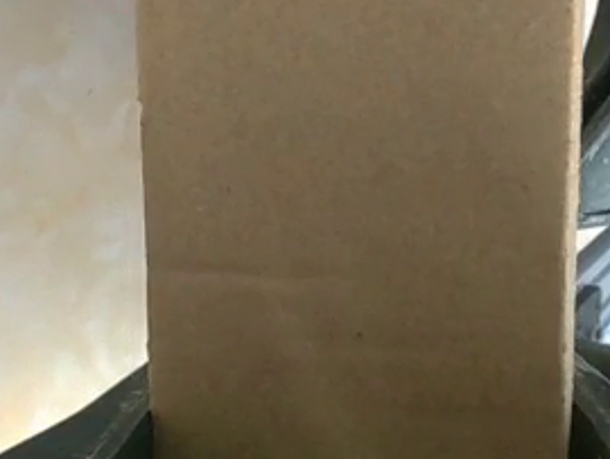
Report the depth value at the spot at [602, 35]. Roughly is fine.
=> 295 mm.
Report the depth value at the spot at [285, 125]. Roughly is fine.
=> 103 mm.
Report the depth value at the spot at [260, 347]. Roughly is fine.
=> 108 mm.
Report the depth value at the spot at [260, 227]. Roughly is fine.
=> 105 mm.
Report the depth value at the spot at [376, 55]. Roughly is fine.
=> 99 mm.
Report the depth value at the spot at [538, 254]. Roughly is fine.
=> 99 mm.
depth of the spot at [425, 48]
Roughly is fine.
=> 98 mm.
